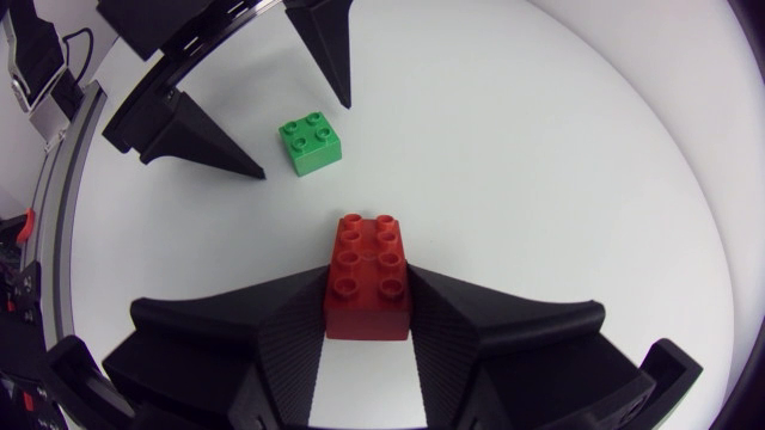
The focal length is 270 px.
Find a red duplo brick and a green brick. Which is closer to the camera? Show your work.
Red duplo brick: pixel (367, 298), depth ≈ 9.5 cm
Green brick: pixel (308, 137), depth ≈ 16.6 cm
Comparison: 9.5 < 16.6
Answer: red duplo brick
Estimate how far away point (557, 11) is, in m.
0.410
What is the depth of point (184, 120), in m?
0.105
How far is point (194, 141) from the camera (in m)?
0.115
